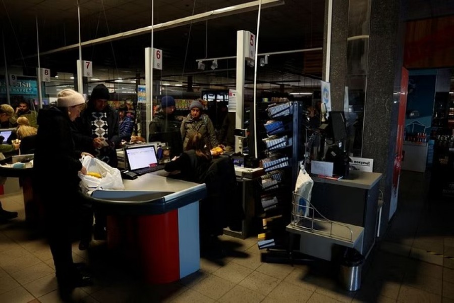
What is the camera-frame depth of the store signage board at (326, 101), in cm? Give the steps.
Edges: (325, 81), (326, 118)
Actual size across the view ≈ 34.6 cm
Apparent size = √((326 - 325)² + (118 - 81)²) = 37 px
Focal length ≈ 310 px
Distance from the camera = focal length × actual size / apparent size = 310 × 34.6 / 37 = 289.9 cm
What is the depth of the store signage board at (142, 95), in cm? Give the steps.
Edges: (141, 84), (141, 103)
Actual size across the view ≈ 33.3 cm
Apparent size = 103 - 84 = 19 px
Distance from the camera = focal length × actual size / apparent size = 310 × 33.3 / 19 = 543.3 cm
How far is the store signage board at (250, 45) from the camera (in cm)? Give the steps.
Edges: (250, 31), (250, 59)
Actual size across the view ≈ 35.9 cm
Apparent size = 59 - 31 = 28 px
Distance from the camera = focal length × actual size / apparent size = 310 × 35.9 / 28 = 397.5 cm
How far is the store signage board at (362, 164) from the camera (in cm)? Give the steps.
Edges: (349, 162), (373, 165)
Actual size across the view ≈ 25.8 cm
Apparent size = √((373 - 349)² + (165 - 162)²) = 24 px
Distance from the camera = focal length × actual size / apparent size = 310 × 25.8 / 24 = 333.2 cm
